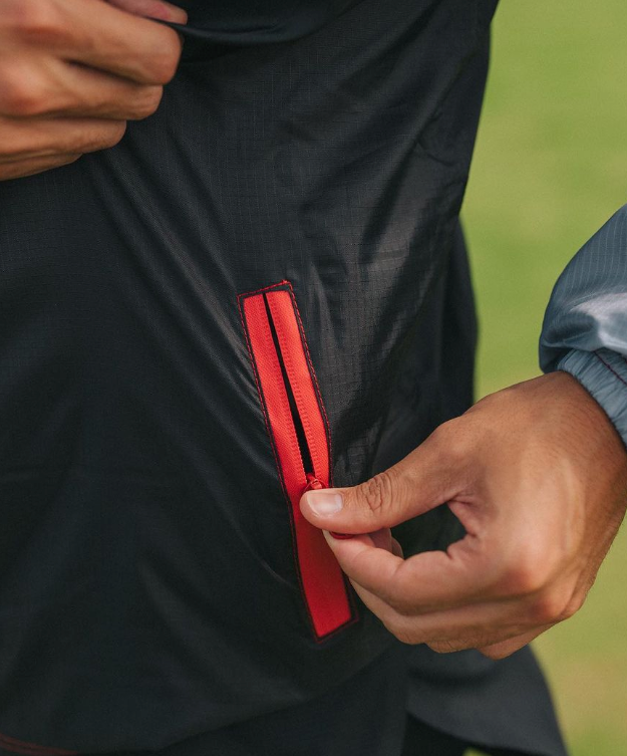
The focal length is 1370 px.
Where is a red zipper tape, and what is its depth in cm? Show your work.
Location: (286, 441)
Opposite edges: (268, 287), (331, 631)
Apparent span = √((331 − 268)² + (631 − 287)²) = 350 px
Real span ≈ 16.0 cm
Distance from the camera = focal length × real span ÷ apparent span = 1370 × 16.0 ÷ 350 = 62.6 cm
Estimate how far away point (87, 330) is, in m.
0.621
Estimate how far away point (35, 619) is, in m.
0.666
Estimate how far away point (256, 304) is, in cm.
62.1
